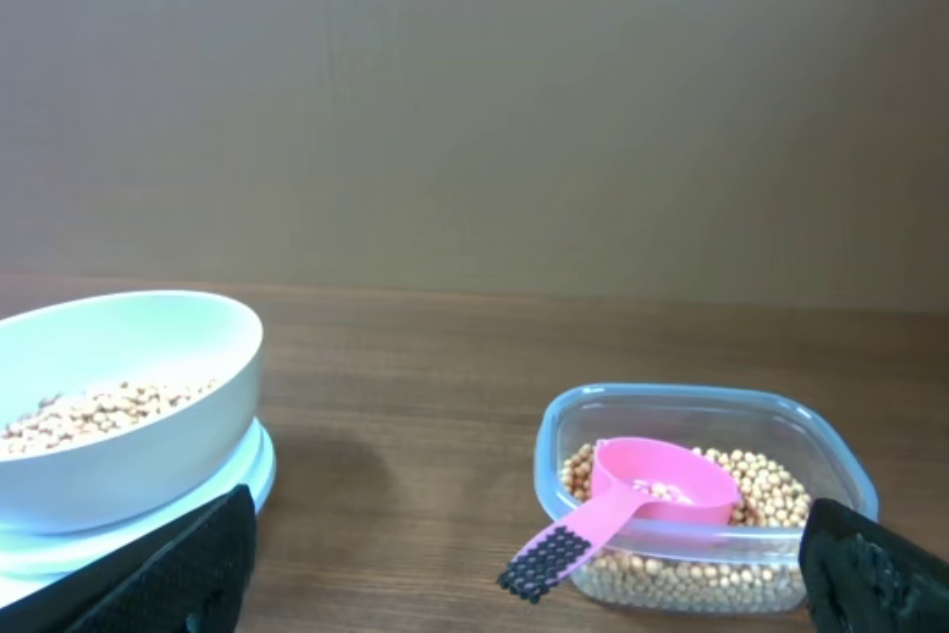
(1) How much more forward travel do the fingers need to be level with the scale seen at column 21, row 561, in centimeters?
Solution: 11.7 centimeters
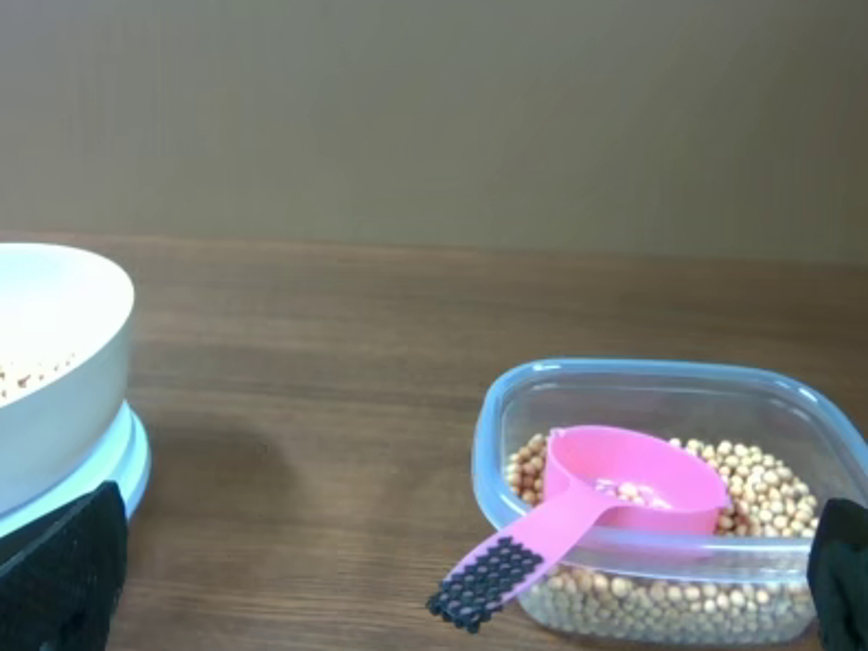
(2) How much more forward travel do the fingers need to be level with the pink spoon seen at column 601, row 459, in centimeters?
Solution: 18.6 centimeters
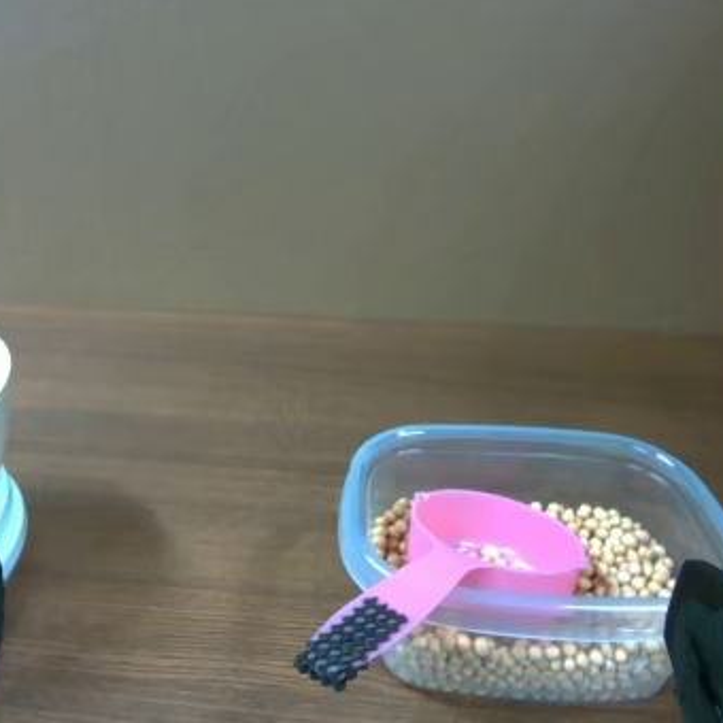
(3) How much more forward travel do the fingers need to be level with the pink spoon seen at column 464, row 522, in centimeters?
Solution: 18.7 centimeters
